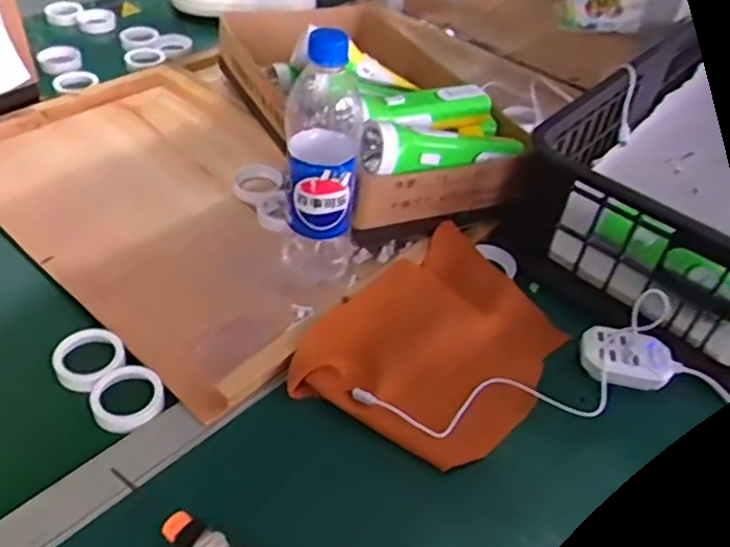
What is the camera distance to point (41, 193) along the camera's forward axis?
0.712 m

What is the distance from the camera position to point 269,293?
24.23 inches

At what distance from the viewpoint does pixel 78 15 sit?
3.455 feet

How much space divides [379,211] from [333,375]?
163 mm

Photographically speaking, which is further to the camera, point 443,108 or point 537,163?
point 443,108

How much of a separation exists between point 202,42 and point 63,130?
15.63 inches

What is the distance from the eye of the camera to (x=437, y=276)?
644 millimetres

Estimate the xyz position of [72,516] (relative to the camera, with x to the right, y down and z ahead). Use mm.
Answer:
(-199, 165, 455)

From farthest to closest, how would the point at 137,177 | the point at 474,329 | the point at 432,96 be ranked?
the point at 137,177 > the point at 432,96 > the point at 474,329

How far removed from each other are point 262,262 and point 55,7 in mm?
697

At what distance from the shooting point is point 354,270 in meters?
0.659

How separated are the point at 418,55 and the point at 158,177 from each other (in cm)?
38.4

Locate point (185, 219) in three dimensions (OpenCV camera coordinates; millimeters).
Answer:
(-185, -55, 693)

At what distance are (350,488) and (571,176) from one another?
0.330 m

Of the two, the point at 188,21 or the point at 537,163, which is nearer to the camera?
the point at 537,163

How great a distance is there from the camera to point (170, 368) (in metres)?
0.541

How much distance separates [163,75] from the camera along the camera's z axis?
35.54 inches

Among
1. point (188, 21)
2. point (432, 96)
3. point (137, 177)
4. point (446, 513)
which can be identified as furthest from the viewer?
point (188, 21)

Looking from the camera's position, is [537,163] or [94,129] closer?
[537,163]

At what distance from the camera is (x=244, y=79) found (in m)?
0.825

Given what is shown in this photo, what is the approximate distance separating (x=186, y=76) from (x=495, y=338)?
57.3 centimetres

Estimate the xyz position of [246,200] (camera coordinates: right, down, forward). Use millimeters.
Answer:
(-129, -80, 731)

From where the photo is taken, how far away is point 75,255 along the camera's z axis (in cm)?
65.4
